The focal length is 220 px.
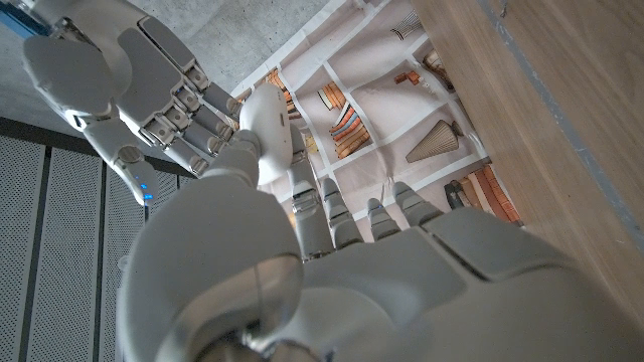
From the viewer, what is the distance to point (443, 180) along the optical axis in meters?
0.527

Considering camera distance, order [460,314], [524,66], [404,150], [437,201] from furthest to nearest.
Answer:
1. [404,150]
2. [437,201]
3. [524,66]
4. [460,314]

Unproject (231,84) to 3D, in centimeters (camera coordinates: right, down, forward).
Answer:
(-38.3, -42.3, 100.7)

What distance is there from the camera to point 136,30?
19.3 centimetres

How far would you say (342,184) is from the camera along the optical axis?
0.641 m

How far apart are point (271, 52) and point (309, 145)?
0.489 meters

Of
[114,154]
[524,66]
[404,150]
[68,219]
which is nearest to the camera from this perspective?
[114,154]

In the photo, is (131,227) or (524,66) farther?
(131,227)

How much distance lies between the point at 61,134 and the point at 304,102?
4.008 ft

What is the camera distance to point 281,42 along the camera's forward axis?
0.915m

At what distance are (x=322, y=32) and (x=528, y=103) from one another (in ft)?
2.308

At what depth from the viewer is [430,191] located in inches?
21.20

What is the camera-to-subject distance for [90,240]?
1022 mm

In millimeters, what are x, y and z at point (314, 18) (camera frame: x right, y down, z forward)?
(-9, -579, 836)

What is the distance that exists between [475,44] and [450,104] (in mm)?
184

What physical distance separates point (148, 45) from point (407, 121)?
0.563 meters

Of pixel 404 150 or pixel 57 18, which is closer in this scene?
pixel 57 18

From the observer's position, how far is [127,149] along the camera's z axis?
15.1 cm

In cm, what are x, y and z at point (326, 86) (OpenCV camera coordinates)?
(3.2, -30.6, 74.3)

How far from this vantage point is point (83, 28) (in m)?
0.171

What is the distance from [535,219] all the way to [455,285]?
0.499m

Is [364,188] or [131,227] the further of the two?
[131,227]

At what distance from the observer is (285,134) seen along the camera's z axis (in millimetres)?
134
